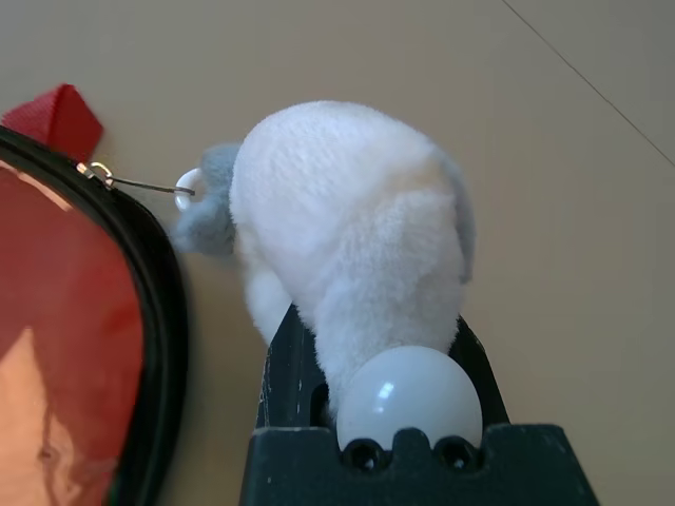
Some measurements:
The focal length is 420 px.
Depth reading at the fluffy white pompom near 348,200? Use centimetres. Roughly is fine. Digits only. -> 8
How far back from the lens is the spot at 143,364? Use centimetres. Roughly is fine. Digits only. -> 12
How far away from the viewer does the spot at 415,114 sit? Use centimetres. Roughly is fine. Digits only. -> 19
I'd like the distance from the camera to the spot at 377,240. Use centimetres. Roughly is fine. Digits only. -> 8
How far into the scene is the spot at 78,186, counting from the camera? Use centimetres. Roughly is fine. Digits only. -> 13
